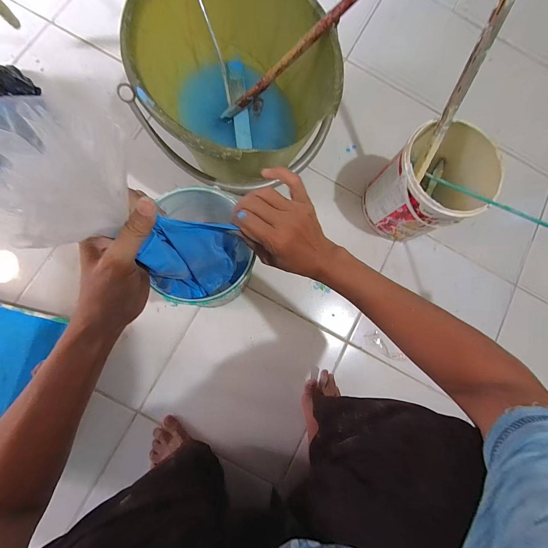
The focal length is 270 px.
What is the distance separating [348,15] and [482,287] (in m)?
0.778

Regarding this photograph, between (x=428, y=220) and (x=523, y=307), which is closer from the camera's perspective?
(x=428, y=220)

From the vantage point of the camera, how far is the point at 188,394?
0.539 metres

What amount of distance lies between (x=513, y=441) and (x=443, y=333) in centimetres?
10.8

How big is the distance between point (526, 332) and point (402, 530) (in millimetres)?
698

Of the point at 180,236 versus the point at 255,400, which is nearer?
the point at 180,236

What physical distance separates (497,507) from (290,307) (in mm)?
447

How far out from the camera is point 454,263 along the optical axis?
2.127 ft

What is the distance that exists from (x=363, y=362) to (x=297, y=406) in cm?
17.2

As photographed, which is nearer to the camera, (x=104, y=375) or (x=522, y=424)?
(x=522, y=424)

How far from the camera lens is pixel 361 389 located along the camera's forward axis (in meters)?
0.588

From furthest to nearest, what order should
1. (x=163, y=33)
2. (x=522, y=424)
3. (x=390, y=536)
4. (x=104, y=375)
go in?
1. (x=104, y=375)
2. (x=163, y=33)
3. (x=390, y=536)
4. (x=522, y=424)

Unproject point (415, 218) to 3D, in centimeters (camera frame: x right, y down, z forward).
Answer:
(27.1, -10.6, 51.7)

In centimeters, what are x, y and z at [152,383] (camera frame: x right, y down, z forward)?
(-24.7, 22.1, 54.7)

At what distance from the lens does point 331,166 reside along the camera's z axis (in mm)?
661

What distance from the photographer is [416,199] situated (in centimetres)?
47.2

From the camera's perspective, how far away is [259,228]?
0.264 metres

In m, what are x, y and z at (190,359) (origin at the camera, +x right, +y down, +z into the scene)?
(-0.172, 0.176, 0.554)

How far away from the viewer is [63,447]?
0.256 m

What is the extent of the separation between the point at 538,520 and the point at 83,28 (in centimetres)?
107.0

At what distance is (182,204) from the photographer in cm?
45.4

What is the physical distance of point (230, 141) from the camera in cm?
54.0

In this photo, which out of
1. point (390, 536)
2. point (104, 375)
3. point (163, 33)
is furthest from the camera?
point (104, 375)
